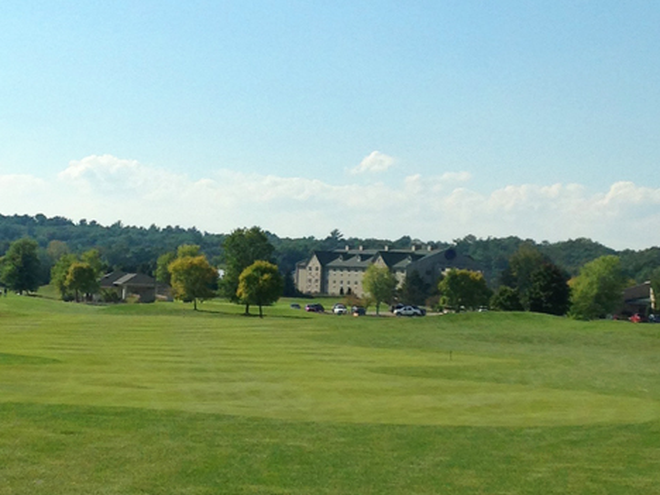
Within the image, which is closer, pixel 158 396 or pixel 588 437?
pixel 588 437

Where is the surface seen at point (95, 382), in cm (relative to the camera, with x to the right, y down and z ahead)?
(-857, 493, 3839)

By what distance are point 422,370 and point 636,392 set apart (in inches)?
468

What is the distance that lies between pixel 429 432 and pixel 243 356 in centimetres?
3109

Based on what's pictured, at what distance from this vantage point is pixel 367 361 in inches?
2261

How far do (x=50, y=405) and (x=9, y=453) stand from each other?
33.2ft

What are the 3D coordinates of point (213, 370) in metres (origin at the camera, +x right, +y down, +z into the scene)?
(-5.18, 5.44, 46.98)

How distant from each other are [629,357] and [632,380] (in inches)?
565

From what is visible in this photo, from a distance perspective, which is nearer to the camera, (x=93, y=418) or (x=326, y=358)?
(x=93, y=418)

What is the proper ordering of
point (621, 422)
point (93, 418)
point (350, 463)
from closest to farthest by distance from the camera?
point (350, 463), point (93, 418), point (621, 422)

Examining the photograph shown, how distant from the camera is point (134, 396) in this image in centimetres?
3392

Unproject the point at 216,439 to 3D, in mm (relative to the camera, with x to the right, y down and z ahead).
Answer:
(-2610, 4390, 24256)

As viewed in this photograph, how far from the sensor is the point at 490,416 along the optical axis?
1282 inches

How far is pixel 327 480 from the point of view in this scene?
19.3 m

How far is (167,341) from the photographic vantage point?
230ft

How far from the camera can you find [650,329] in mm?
76922

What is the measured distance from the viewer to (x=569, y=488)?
19.7 m

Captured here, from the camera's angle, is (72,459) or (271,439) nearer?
(72,459)

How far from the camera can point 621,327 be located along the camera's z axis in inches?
3102

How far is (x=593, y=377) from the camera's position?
163ft

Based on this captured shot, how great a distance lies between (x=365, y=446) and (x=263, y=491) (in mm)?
7432

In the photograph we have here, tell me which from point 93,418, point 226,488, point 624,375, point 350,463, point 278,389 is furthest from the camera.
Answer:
point 624,375

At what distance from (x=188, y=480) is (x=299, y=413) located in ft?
43.4
